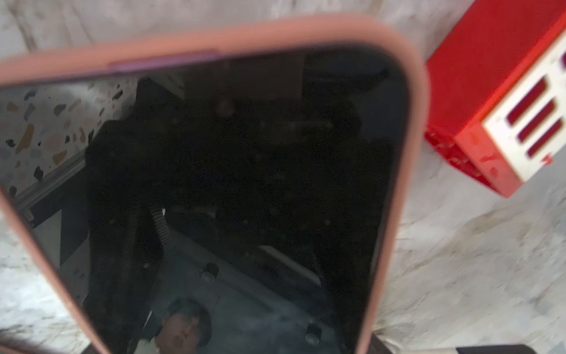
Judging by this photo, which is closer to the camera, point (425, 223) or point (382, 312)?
point (425, 223)

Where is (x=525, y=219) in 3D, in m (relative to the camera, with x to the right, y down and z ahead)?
(0.180, 0.030, 0.259)

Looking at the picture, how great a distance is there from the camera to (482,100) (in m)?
0.12

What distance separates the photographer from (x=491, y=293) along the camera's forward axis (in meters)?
0.32

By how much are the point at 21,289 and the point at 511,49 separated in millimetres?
202

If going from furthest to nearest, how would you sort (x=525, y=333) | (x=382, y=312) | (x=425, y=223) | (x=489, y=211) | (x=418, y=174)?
(x=525, y=333) > (x=382, y=312) > (x=489, y=211) > (x=425, y=223) > (x=418, y=174)

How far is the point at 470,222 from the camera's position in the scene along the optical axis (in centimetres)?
22.7

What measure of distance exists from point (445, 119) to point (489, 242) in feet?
0.58

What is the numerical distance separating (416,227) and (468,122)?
0.326 feet

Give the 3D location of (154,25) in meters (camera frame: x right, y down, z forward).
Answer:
(-0.037, -0.041, 0.081)

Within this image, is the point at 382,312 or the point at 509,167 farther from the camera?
the point at 382,312

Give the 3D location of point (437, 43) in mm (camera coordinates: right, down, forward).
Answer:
(61, -51, 134)

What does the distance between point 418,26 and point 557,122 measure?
0.07m

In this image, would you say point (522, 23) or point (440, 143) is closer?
point (522, 23)

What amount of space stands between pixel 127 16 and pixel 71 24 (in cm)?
1.5

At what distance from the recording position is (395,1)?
0.12 metres

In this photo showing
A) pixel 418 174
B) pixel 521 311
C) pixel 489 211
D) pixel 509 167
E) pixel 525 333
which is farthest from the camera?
pixel 525 333

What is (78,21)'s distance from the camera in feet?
0.23

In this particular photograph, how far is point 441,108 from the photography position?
12.5 cm

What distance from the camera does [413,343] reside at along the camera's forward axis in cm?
30.8

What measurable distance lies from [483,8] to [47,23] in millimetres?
151

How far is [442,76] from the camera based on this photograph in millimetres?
130

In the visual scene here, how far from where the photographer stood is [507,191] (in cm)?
15.3
